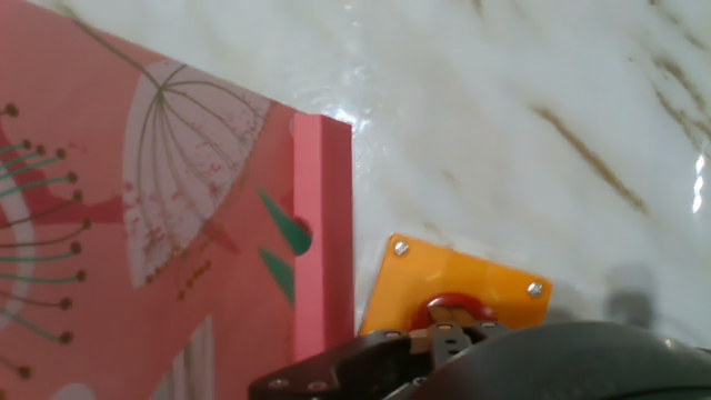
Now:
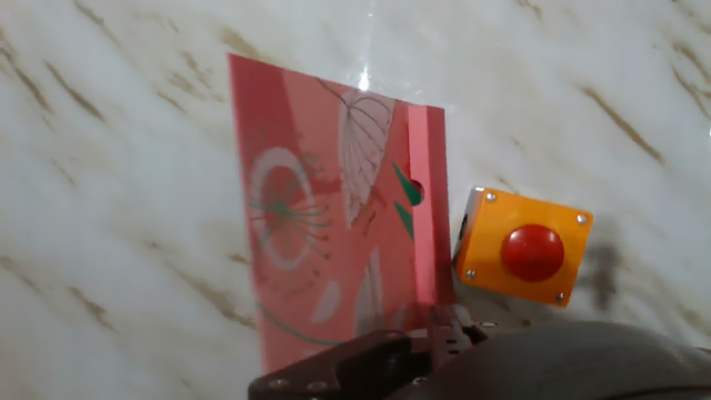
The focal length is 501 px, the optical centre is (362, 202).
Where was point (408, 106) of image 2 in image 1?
[294, 113]
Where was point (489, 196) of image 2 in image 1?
[399, 245]
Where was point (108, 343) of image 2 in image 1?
out of view
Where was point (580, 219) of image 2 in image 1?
[534, 288]
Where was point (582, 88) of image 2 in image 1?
[539, 109]
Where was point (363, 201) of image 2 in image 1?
[183, 243]
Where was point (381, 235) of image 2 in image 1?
[221, 299]
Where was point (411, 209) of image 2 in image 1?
[292, 260]
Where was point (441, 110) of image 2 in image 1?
[346, 126]
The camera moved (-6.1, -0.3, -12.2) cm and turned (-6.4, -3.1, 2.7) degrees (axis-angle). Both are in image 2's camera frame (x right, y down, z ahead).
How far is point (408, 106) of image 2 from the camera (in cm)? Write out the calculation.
Same point in image 1: (294, 113)
Lens distortion: small
With the camera's turn undone = (294, 113) rotated by (6.4, 3.1, -2.7) degrees = (315, 57)
Disparity in x = 315 - 408 = -93 px
Pixels from centre = 315 - 362 = -47 px
Depth = (focal length * move right - pixels from centre * move ahead) / disparity = (501 * (-6.1) - (-47) * (-12.2)) / (-93) = (-3056.1 - 573.4) / (-93) = -3629.5 / (-93) = 39.0 cm
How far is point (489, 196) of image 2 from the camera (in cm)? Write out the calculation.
Same point in image 1: (399, 245)
Lens distortion: small
With the camera's turn undone = (399, 245) rotated by (6.4, 3.1, -2.7) degrees = (427, 187)
Disparity in x = 427 - 489 = -62 px
Pixels from centre = 427 - 362 = 65 px
Depth = (focal length * move right - pixels from centre * move ahead) / disparity = (501 * (-6.1) - 65 * (-12.2)) / (-62) = (-3056.1 - (-793)) / (-62) = -2263.1 / (-62) = 36.5 cm
